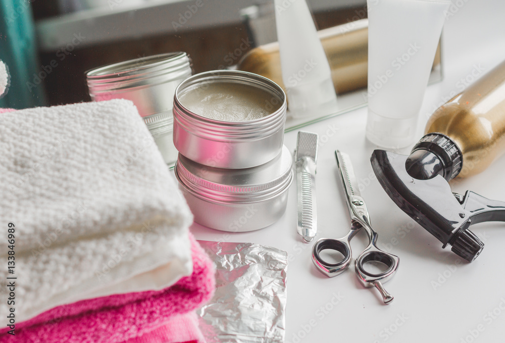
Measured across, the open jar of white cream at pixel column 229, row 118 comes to 80 millimetres.
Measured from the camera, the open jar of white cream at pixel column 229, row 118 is 404 millimetres away.
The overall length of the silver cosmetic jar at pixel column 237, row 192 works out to 77 millimetres.
